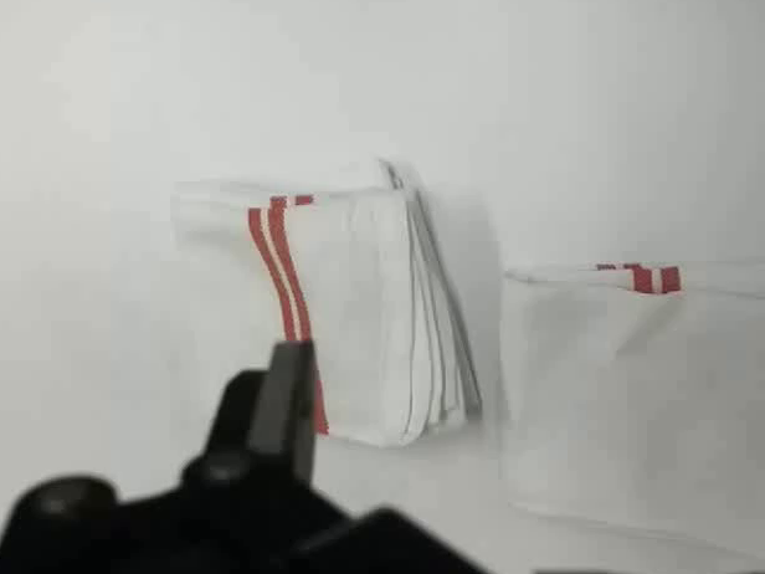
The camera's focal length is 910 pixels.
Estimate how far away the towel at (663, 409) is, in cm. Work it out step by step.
Real size ≈ 15.6 cm
Opposite edges: (662, 534), (665, 265)
Size in the image = √((665 - 662)² + (534 - 265)²) = 269 px
Depth = focal length × real size / size in the image = 910 × 15.6 / 269 = 52.8 cm
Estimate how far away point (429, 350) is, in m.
0.476
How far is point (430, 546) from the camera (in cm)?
9.4
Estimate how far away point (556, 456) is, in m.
0.523
